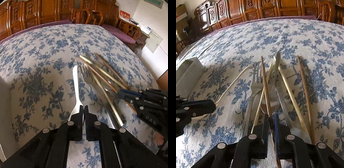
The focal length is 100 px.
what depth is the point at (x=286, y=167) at about 9 centimetres
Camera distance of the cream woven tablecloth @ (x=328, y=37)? about 25 centimetres
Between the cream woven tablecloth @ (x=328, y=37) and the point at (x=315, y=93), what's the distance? about 25 centimetres
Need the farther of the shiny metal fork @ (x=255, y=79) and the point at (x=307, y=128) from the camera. the shiny metal fork @ (x=255, y=79)
